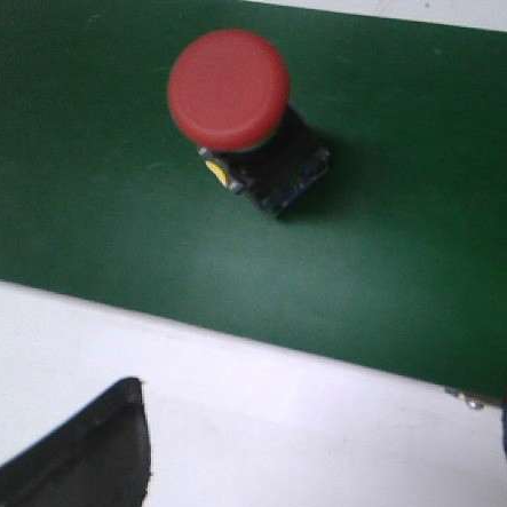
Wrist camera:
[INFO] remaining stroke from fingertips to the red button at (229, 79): 7 centimeters
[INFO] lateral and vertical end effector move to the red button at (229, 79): left: 3 centimeters / up: 6 centimeters
